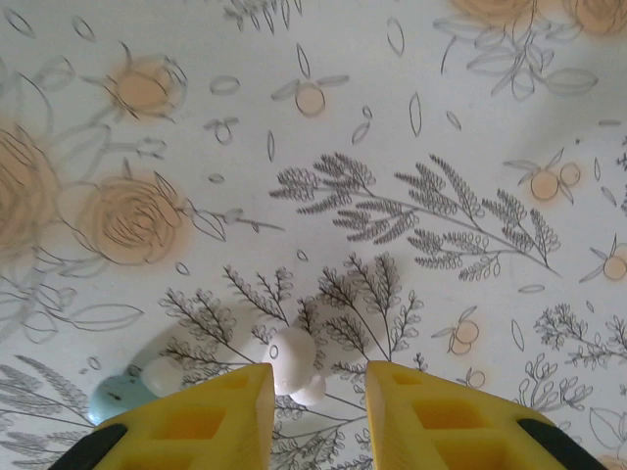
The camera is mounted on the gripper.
**Guess how far the spot at pixel (259, 32) is from the lens.**
112 mm.

**Guess how far the spot at pixel (496, 132) is from the lens.**
131 mm.

**closer to camera: the spot at pixel (61, 368) or the spot at pixel (510, 284)?**
The spot at pixel (61, 368).

**Work out how far the spot at pixel (167, 58) is from the camera's viewpoint.**
109 mm.

**Tell me which of the spot at pixel (218, 117) and the spot at pixel (285, 435) is more distant from the lens.**
The spot at pixel (285, 435).

